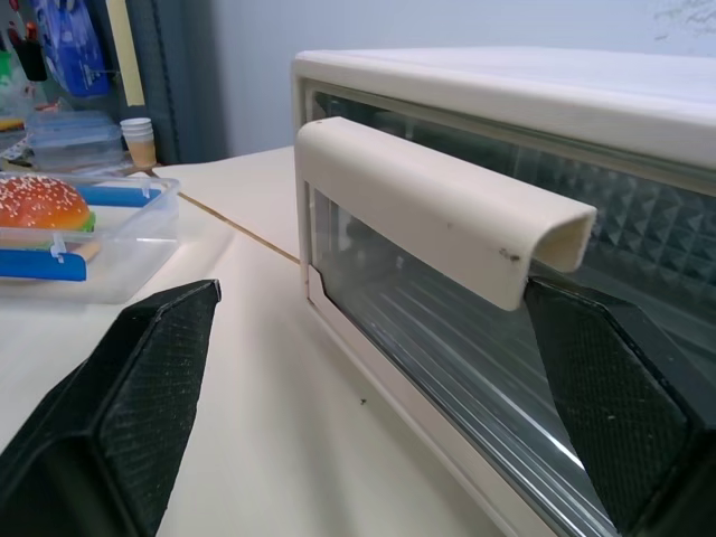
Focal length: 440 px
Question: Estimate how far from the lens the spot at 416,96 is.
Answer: 16.6 cm

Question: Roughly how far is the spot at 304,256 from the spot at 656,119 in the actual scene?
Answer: 21.4 cm

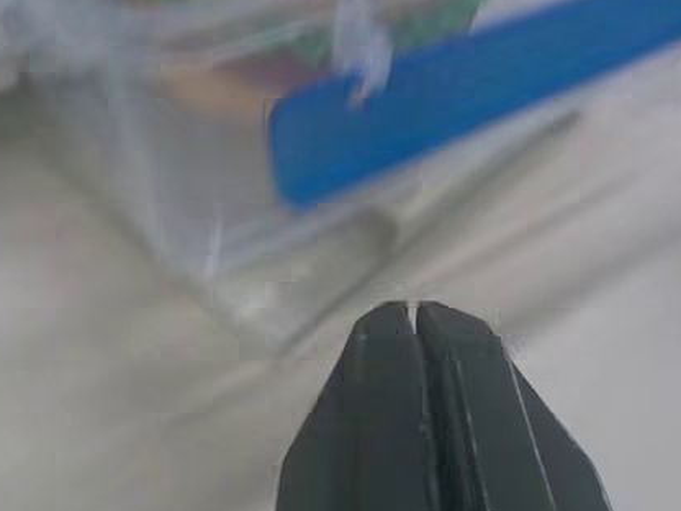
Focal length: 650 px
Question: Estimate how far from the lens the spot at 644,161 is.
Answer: 21.3 cm

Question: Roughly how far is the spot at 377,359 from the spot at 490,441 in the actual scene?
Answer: 1.7 cm

